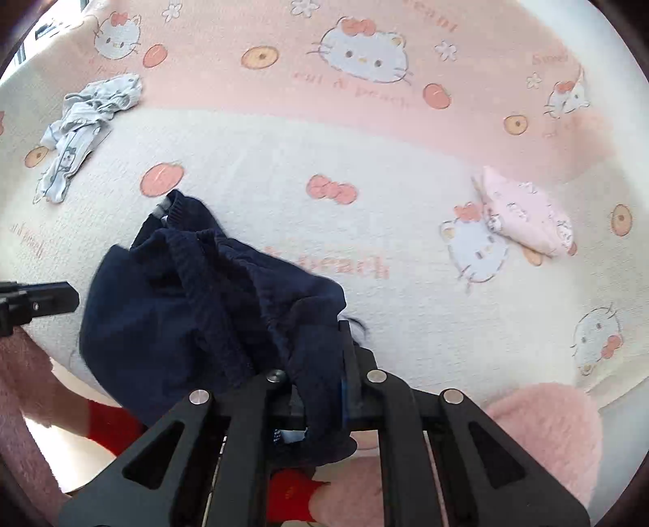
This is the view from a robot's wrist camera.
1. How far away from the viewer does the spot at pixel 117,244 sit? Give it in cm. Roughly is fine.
It's roughly 19 centimetres from the lens.
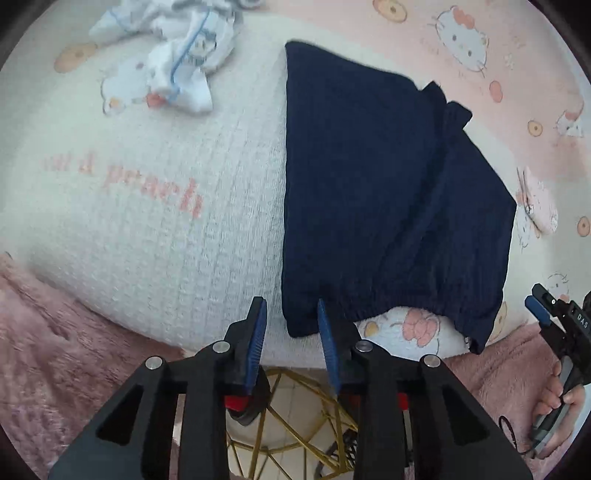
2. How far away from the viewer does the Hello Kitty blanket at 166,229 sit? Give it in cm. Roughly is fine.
It's roughly 11 centimetres from the lens.
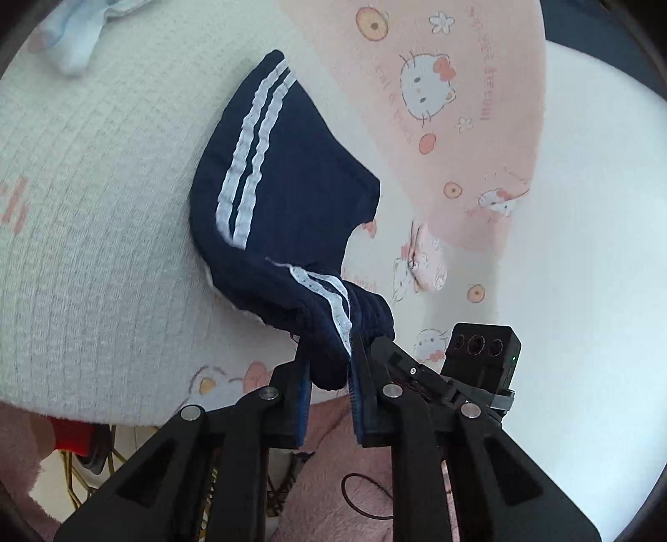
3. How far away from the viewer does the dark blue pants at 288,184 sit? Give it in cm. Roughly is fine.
It's roughly 19 centimetres from the lens.
